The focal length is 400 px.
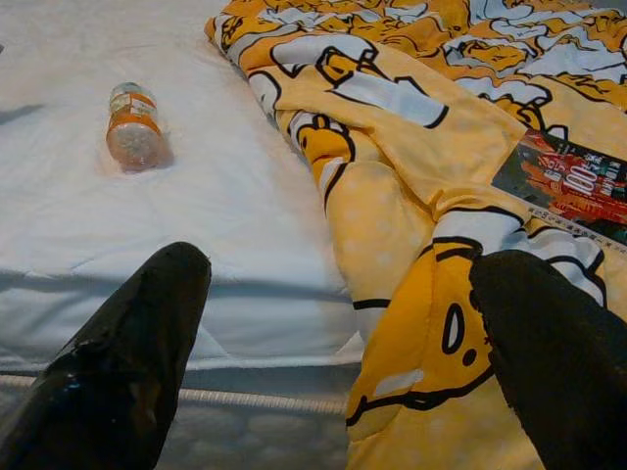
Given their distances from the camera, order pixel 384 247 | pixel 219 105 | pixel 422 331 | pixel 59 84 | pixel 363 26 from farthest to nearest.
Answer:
1. pixel 363 26
2. pixel 59 84
3. pixel 219 105
4. pixel 384 247
5. pixel 422 331

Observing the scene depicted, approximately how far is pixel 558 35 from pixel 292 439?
0.816 meters

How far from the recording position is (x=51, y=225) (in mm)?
381

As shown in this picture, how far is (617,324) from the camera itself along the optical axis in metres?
0.068

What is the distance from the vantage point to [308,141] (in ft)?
1.258

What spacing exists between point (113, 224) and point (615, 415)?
39.4 centimetres

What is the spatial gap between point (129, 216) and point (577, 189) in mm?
408

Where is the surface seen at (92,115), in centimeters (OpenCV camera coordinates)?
(-29.8, -16.2, 55.5)

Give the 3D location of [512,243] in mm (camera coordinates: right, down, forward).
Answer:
(138, 8, 269)

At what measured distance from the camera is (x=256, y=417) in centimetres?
36.0

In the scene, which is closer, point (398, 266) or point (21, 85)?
point (398, 266)

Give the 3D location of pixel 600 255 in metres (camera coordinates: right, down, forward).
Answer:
(0.203, 0.016, 0.277)

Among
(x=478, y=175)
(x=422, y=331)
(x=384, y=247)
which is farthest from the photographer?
(x=478, y=175)

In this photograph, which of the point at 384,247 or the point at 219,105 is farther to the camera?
the point at 219,105

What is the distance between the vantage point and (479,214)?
0.279 metres

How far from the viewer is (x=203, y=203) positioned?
0.398 metres

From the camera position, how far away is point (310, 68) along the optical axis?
19.00 inches

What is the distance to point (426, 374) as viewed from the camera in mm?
260

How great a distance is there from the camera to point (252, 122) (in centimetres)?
52.2

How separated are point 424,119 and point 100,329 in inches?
15.94

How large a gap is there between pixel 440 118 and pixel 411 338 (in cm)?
25.4

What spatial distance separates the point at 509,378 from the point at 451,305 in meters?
0.169

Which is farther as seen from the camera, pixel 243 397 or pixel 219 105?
pixel 219 105
